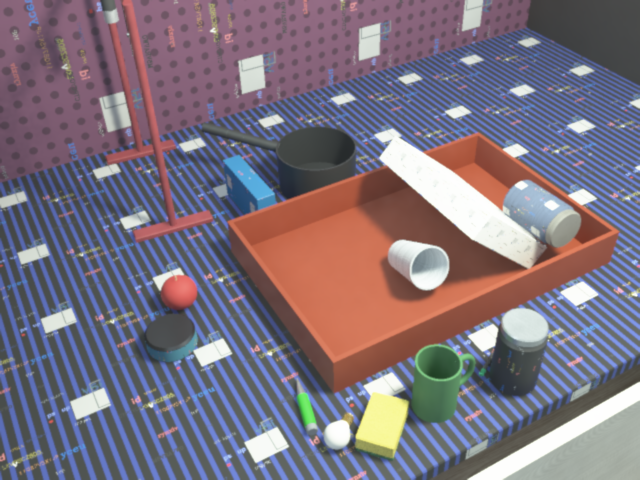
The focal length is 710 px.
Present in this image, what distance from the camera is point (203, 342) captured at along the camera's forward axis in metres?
1.219

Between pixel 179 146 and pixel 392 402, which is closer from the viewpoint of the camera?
pixel 392 402

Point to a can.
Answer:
(170,337)

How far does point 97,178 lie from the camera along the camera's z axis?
1.602m

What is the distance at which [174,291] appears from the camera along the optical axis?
124.1 centimetres

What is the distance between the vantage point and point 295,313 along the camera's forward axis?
116.5cm

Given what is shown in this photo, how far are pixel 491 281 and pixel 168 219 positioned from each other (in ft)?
2.108

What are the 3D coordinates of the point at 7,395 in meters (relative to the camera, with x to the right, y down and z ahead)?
(-0.501, 0.249, 1.144)

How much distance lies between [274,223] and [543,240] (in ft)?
1.659

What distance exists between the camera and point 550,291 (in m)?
1.289

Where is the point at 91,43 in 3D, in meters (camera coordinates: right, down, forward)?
(-0.488, -0.420, 1.526)

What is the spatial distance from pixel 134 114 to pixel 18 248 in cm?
39.2

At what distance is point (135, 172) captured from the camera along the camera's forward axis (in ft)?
5.302

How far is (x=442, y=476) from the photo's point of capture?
1.902 m

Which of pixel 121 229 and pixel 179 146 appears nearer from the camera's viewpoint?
pixel 121 229

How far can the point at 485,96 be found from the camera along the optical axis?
1.835 metres

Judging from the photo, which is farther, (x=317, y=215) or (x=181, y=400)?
(x=317, y=215)

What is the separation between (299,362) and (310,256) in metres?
0.261
